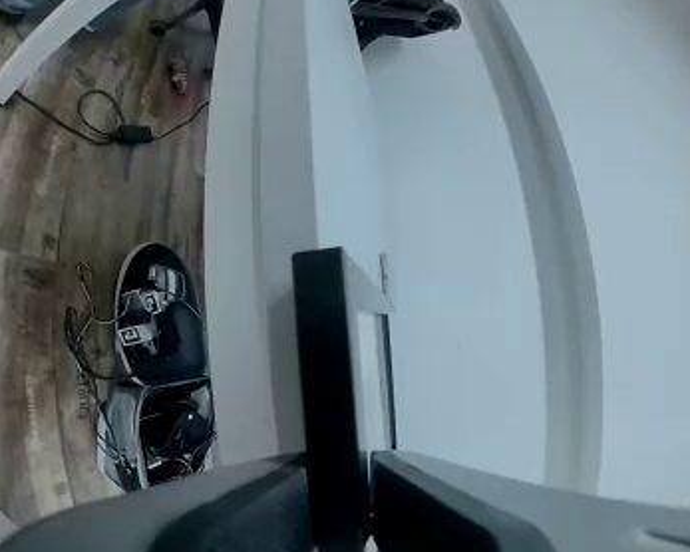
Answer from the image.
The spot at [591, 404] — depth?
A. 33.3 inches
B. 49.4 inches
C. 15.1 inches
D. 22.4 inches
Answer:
A
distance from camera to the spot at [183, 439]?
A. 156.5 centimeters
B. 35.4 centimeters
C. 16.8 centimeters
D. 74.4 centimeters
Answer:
D
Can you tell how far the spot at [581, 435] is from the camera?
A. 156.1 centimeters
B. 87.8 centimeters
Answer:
B
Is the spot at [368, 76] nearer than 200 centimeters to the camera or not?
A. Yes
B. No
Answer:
A
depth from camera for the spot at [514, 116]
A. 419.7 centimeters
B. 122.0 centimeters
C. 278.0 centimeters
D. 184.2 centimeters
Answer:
B
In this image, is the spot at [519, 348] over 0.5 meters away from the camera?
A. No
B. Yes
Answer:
B
